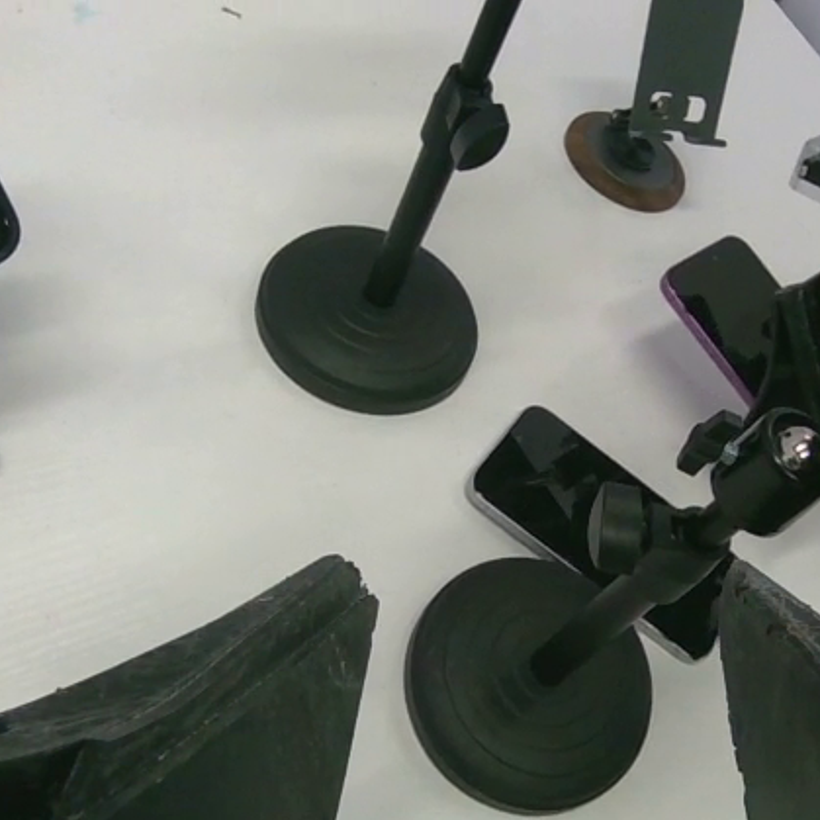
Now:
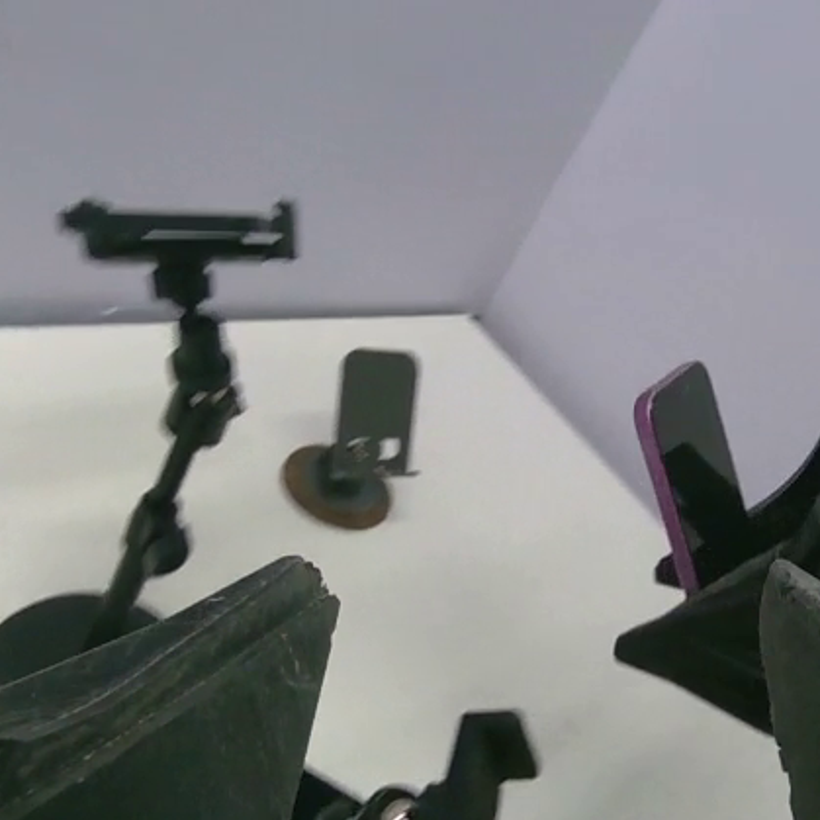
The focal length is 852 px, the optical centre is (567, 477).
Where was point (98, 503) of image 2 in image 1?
[373, 145]
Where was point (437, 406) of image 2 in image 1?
[734, 92]
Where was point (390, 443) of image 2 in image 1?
[695, 103]
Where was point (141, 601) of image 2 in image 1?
[425, 245]
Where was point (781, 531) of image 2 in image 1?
moved
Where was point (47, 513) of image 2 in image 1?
[325, 146]
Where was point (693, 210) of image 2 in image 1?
out of view
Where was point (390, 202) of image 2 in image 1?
out of view
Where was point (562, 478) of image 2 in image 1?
out of view
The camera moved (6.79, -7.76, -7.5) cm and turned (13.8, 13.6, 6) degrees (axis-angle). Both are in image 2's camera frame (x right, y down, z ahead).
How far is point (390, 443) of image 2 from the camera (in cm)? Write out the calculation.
Same point in image 1: (695, 103)
Lens distortion: small
Corrected for the turn = (695, 103) rotated by (-13.8, -13.6, -6) degrees = (463, 329)
Parallax in y = 329 − 443 = -114 px
Pixels from centre = 329 − 477 = -148 px
Depth = (focal length × move down − pixels from centre × move ahead) ÷ parallax = (852 × (-7.76) − (-148) × (-7.5)) ÷ (-114) = (-6611.52 − 1110) ÷ (-114) = -7721.52 ÷ (-114) = 67.7 cm
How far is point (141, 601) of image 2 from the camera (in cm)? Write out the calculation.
Same point in image 1: (425, 245)
Lens distortion: small
Corrected for the turn = (425, 245) rotated by (-13.8, -13.6, -6) degrees = (199, 475)
Parallax in y = 475 − 601 = -126 px
Pixels from centre = 475 − 477 = -2 px
Depth = (focal length × move down − pixels from centre × move ahead) ÷ parallax = (852 × (-7.76) − (-2) × (-7.5)) ÷ (-126) = (-6611.52 − 15) ÷ (-126) = -6626.52 ÷ (-126) = 52.6 cm
